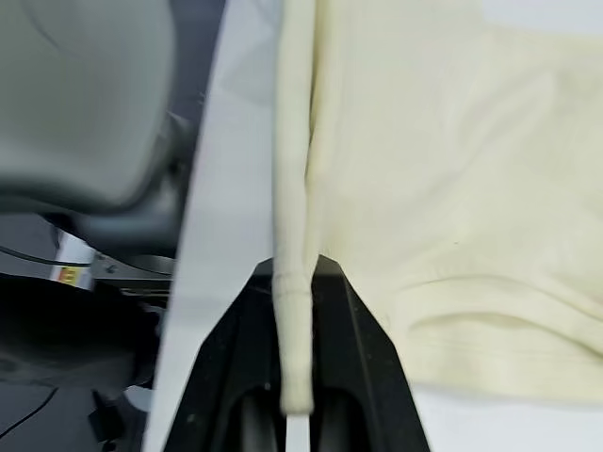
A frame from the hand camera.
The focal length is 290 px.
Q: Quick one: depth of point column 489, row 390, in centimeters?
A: 13.5
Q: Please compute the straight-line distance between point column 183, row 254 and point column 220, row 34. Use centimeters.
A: 16.2
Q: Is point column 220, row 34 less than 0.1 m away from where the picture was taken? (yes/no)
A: no
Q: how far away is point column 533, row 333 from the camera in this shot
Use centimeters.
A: 14.2
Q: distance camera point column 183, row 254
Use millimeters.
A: 152
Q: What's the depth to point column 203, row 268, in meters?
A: 0.149
